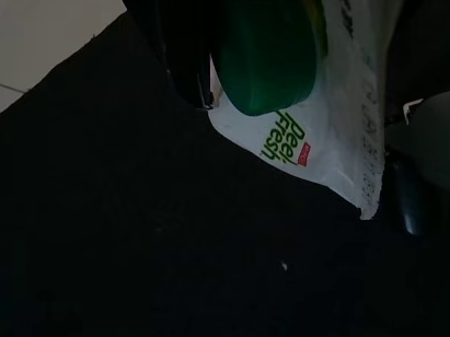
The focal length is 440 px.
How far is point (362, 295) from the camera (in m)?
0.527
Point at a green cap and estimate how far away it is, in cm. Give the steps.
Pixel: (263, 39)
Edge pixels: (212, 53), (311, 25)
Size in pixels = sqrt((311 - 212)**2 + (53 - 25)**2) = 103 px
True size ~ 1.9 cm
Depth = focal length * true size / size in pixels = 440 * 1.9 / 103 = 8.1 cm
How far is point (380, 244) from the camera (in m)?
0.536
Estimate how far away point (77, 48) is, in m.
0.748
